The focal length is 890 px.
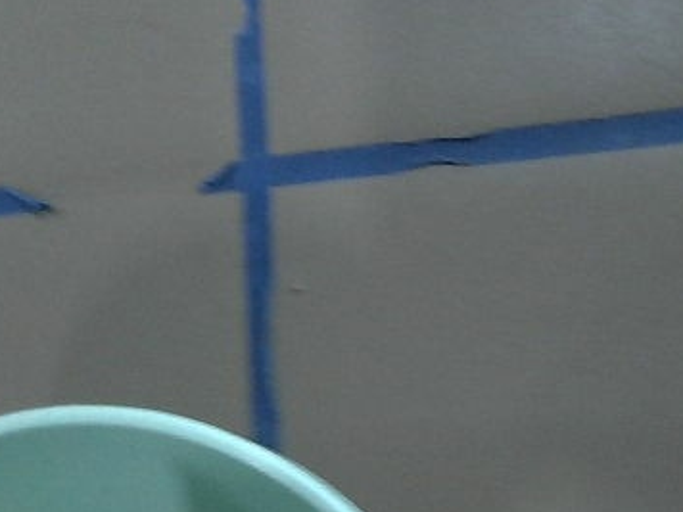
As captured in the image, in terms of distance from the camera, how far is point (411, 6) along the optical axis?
276mm

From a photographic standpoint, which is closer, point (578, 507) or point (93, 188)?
point (578, 507)

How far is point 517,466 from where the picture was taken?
0.248 metres

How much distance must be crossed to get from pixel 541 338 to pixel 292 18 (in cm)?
12.8

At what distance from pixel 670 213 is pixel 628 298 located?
0.026m

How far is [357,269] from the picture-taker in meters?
0.271

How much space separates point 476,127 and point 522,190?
24mm

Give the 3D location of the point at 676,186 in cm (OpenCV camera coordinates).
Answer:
(9.4, -2.0, 24.5)

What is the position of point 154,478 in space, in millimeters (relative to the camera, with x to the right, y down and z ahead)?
(-37, 44, 176)

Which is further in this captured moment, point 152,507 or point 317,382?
point 317,382

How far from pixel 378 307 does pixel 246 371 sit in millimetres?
47

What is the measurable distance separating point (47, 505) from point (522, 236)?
147 millimetres

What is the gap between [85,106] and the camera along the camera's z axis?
30.7cm

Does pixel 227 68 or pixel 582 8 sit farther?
pixel 227 68

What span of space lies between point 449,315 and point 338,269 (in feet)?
0.124

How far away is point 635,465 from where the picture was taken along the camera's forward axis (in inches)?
9.38

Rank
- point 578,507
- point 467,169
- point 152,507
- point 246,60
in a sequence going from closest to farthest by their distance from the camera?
point 152,507 < point 578,507 < point 467,169 < point 246,60

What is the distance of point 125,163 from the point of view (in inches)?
11.80

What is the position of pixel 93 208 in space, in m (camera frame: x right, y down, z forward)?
(-0.082, -0.015, 0.302)

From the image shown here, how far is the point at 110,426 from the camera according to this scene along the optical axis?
17.2cm

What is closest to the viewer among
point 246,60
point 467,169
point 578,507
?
point 578,507

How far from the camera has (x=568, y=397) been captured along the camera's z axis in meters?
0.246

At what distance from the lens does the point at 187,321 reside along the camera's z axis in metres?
0.286
